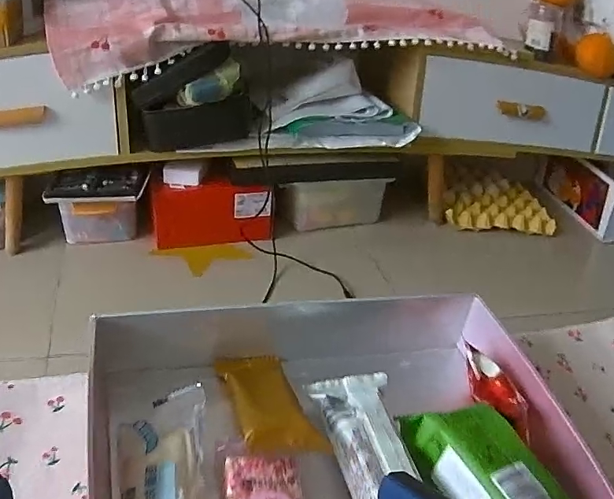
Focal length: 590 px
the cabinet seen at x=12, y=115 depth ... 879 millimetres
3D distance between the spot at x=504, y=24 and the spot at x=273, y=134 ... 706 millimetres
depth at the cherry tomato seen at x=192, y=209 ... cherry tomato not found
